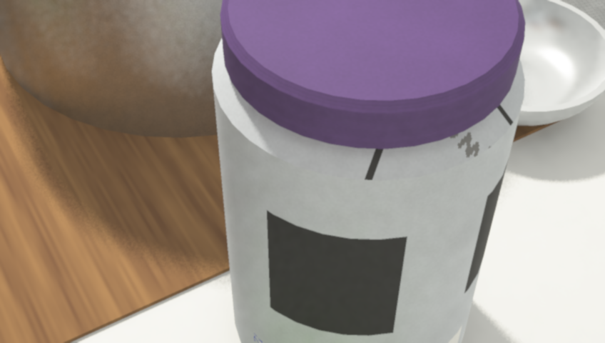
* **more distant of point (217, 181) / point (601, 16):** point (601, 16)
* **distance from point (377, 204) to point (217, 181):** 16 centimeters
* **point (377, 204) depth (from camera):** 21 centimeters
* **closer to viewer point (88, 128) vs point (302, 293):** point (302, 293)
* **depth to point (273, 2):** 22 centimeters
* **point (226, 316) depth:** 31 centimeters
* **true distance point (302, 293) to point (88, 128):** 17 centimeters
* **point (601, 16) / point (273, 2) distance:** 187 centimeters
